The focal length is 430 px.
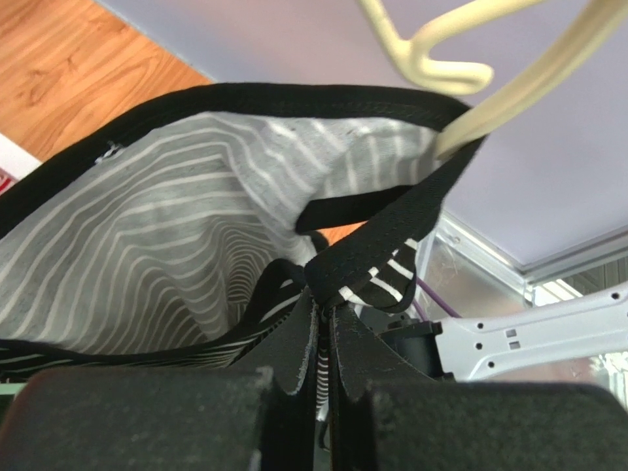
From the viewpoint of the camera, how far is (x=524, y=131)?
54.0cm

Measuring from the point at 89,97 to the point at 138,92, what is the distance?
0.057m

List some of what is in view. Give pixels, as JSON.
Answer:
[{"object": "cream hanger", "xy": [532, 84]}]

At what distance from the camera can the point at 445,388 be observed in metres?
0.033

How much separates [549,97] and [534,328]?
0.290m

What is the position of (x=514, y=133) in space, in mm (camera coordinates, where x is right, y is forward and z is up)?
(263, 547, 133)

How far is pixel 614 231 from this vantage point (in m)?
0.605

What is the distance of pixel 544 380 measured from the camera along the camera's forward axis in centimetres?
65.9

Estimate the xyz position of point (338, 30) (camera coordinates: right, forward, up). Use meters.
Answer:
(0.030, 0.513, 0.248)

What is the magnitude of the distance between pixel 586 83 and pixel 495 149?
13.6 centimetres

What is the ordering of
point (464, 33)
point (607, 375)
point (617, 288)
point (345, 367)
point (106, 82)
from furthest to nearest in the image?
point (607, 375), point (106, 82), point (464, 33), point (617, 288), point (345, 367)

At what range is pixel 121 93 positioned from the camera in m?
0.529

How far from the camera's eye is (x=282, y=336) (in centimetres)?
9.6

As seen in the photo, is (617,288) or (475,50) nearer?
(617,288)

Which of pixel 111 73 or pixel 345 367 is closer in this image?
pixel 345 367

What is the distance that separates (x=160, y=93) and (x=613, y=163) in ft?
1.933

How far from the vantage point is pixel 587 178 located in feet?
1.832

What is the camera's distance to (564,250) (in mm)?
673
